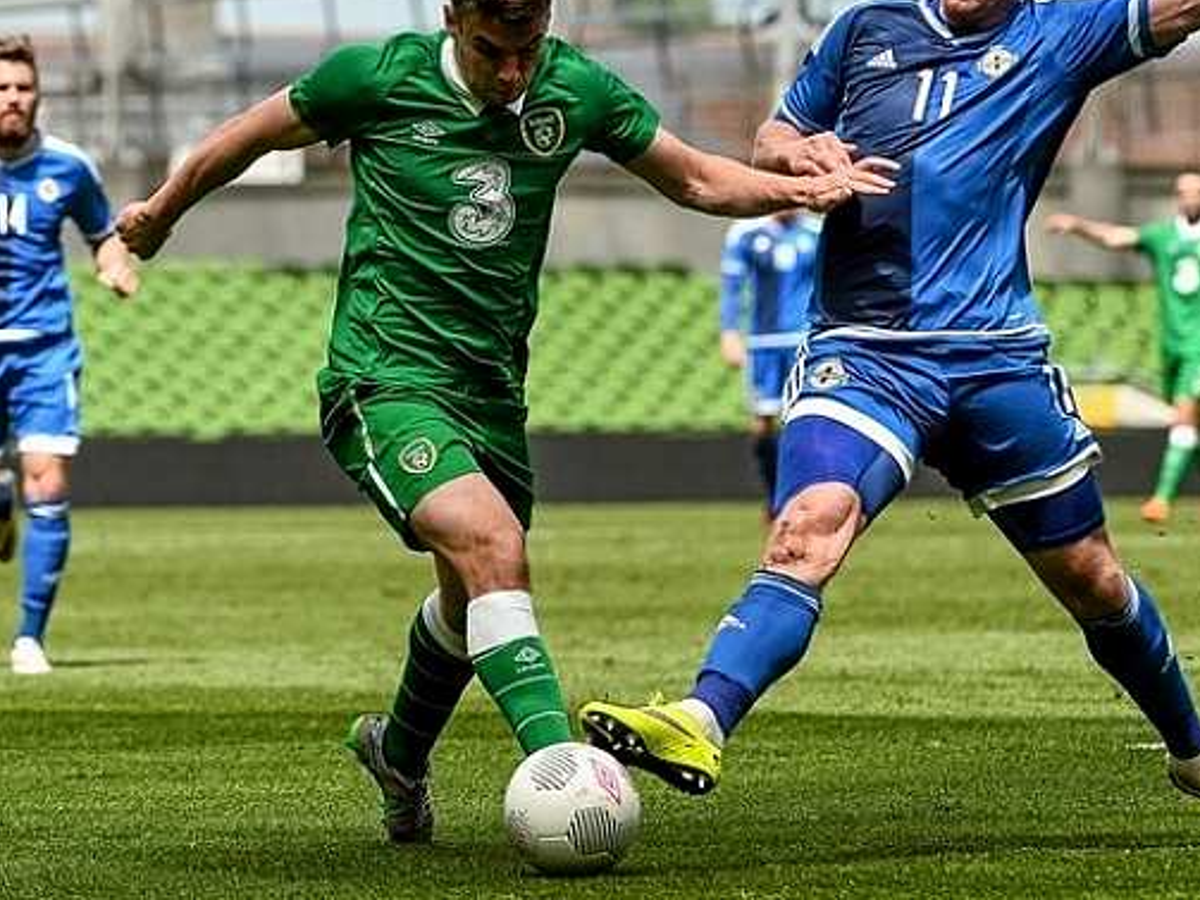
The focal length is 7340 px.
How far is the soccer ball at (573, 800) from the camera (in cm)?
1402.3
